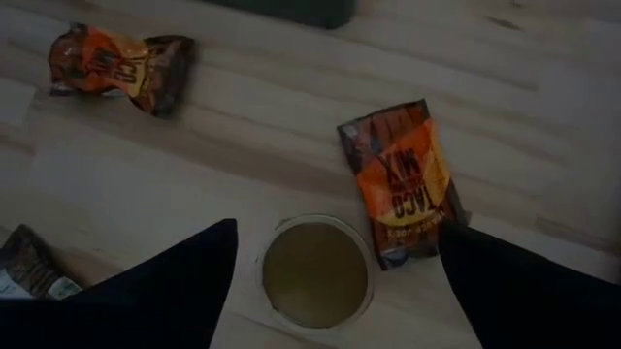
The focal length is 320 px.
Operator: Gripper fingertips to the tan-lidded jar, straight line: at most 2cm?
Robot: No.
Operator: What should the robot do to move the tan-lidded jar at pixel x=315, y=271 to where the orange packet at pixel x=403, y=184 is? Give the distances along the camera's left/right, up/down and forward/back. (in cm) Round it. Count right and down and forward as positive.
Robot: 7, -4, 9
